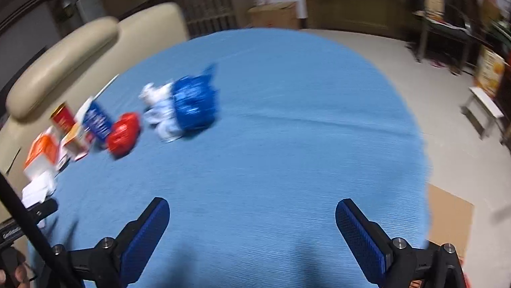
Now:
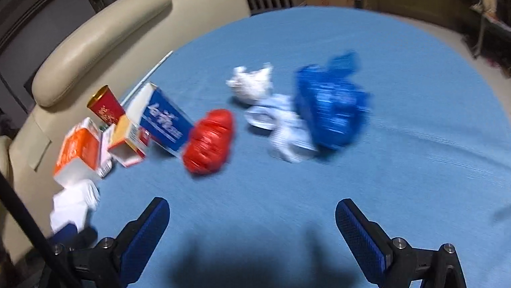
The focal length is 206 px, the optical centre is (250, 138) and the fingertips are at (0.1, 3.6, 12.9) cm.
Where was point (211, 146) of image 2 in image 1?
[122, 135]
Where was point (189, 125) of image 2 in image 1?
[112, 124]
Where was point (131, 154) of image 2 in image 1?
[80, 151]
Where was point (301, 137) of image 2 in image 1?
[172, 124]
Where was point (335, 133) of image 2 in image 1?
[190, 118]
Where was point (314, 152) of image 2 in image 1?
[180, 132]
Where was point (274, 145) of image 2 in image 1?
[158, 131]
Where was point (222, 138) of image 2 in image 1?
[129, 130]
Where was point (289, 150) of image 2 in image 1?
[167, 133]
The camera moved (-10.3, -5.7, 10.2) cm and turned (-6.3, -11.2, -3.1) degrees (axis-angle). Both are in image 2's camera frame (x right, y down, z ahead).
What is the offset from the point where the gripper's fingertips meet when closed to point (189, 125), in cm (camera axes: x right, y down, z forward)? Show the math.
In image 1: (112, 124)
Lens distortion: too large to triangulate
Depth by eye ≈ 27.2 cm
Right of the camera ≈ -8.3 cm
Down from the camera ≈ -1.8 cm
From the fingertips = (right, down, depth) - fingertips = (-8.3, -1.8, 27.2) - (0.1, 3.6, 12.9) = (-8.4, -5.4, 14.3) cm
Would the fingertips close on that exact spot? no
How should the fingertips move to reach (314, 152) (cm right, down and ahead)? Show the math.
In image 1: (180, 132)
Lens distortion: small
With the camera's turn undone = (180, 132) rotated by (6.3, 11.2, 3.1) degrees = (223, 107)
Parallax in x = 223 - 314 = -91 px
Pixels from centre = 223 - 250 = -27 px
Depth = (focal length × move right - pixels from centre × move ahead) / parallax = (206 × (-10.3) - (-27) × 10.2) / (-91) = (-2121.8 - (-275.4)) / (-91) = -1846.4 / (-91) = 20.3 cm
Right of the camera ≈ 6.5 cm
Down from the camera ≈ 1.4 cm
From the fingertips = (right, down, depth) - fingertips = (6.5, 1.4, 20.3) - (0.1, 3.6, 12.9) = (6.4, -2.2, 7.4) cm
Would the fingertips close on that exact spot? no
